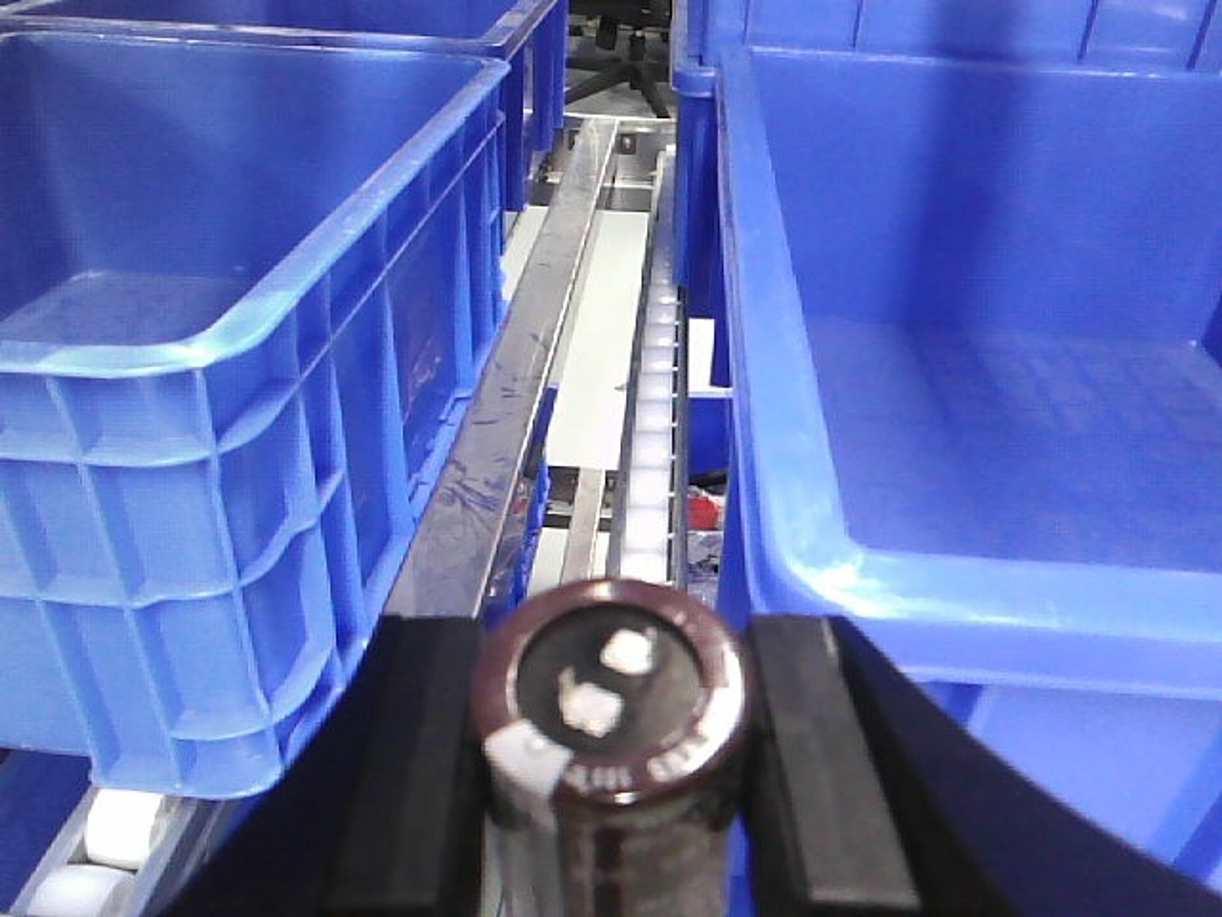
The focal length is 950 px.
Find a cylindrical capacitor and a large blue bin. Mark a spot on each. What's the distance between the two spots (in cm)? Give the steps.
Cylindrical capacitor: pixel (608, 702), depth: about 9.4 cm
Large blue bin: pixel (524, 33), depth: about 62.2 cm
Gap across the image: about 29.0 cm
Depth gap = 62.2 - 9.4 = 52.8 cm
Distance = sqrt(gap across the image^2 + depth gap^2) = sqrt(29.0^2 + 52.8^2) = 60.2 cm
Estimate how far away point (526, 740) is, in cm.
8.9
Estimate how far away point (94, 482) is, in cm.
24.8
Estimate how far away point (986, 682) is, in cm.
16.6
